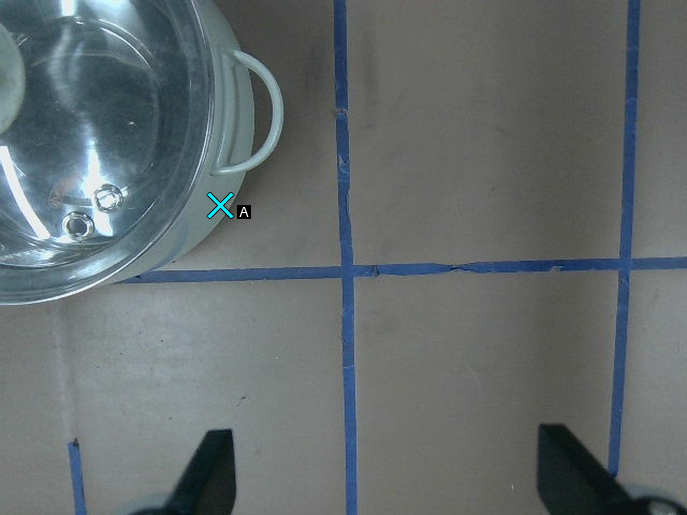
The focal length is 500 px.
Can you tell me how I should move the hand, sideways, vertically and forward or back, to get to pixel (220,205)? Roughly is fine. Looks like 9 cm left, 7 cm up and 18 cm forward.
